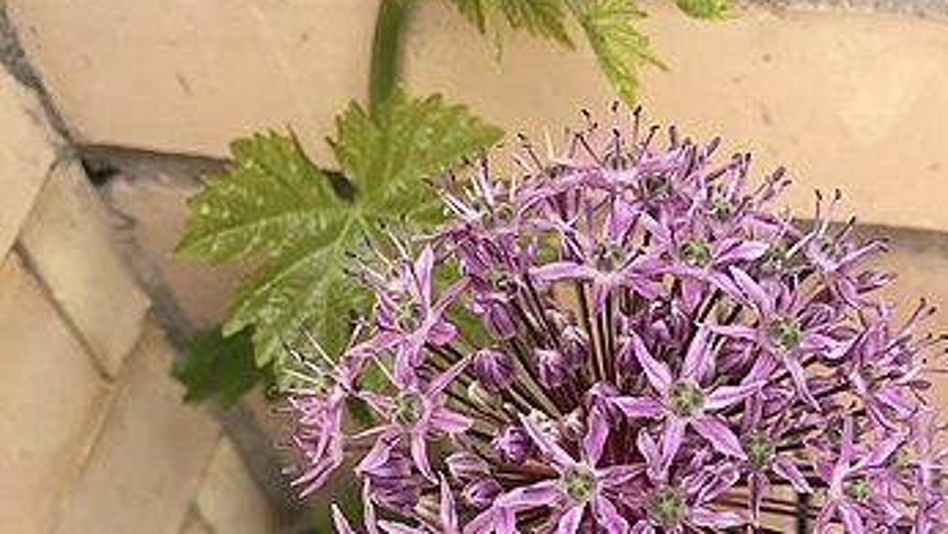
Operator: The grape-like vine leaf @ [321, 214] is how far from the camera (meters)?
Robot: 0.501 m, roughly.
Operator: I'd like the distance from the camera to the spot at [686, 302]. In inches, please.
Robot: Approximately 16.6 in.
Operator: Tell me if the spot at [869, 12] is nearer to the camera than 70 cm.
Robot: Yes
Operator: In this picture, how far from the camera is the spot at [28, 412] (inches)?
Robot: Roughly 21.6 in.
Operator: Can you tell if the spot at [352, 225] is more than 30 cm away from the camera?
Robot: Yes
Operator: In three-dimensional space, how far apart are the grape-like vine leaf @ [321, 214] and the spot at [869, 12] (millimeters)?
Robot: Around 117 mm, point to point.
